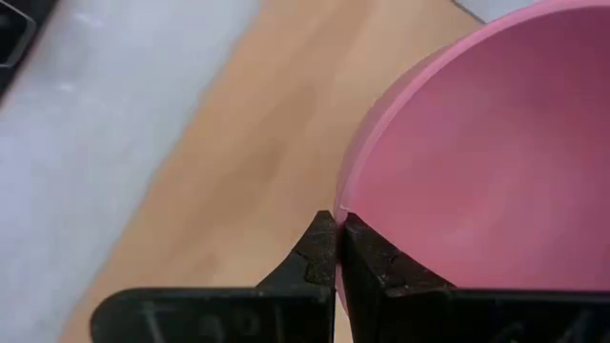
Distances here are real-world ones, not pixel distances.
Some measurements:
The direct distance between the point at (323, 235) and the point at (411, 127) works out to 6.5 cm.
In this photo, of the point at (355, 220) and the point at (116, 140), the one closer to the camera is the point at (355, 220).
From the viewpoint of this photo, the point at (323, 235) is 8.3 cm away.
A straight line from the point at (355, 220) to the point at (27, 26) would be 29.8 cm long.
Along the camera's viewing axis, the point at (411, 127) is 12.4 cm out.
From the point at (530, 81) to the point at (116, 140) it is 28.6 cm.
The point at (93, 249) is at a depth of 26.0 cm.
